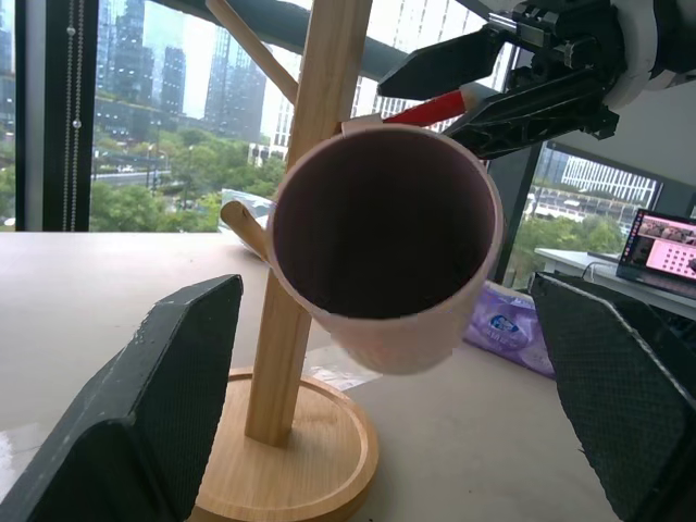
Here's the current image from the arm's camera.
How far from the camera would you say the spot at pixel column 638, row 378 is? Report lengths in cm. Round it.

The distance between the lens and the spot at pixel column 638, row 378 is 7 cm.

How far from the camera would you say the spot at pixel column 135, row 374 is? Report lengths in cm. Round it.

The distance between the lens and the spot at pixel column 135, row 374 is 6 cm.

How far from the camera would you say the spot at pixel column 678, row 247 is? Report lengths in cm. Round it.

The distance between the lens and the spot at pixel column 678, row 247 is 107 cm.

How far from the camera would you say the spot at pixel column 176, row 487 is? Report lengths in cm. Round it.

The distance between the lens and the spot at pixel column 176, row 487 is 7 cm.

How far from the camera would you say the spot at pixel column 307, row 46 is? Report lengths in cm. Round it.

The distance between the lens and the spot at pixel column 307, row 46 is 18 cm.

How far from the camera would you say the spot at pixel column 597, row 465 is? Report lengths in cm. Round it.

The distance between the lens and the spot at pixel column 597, row 465 is 7 cm.

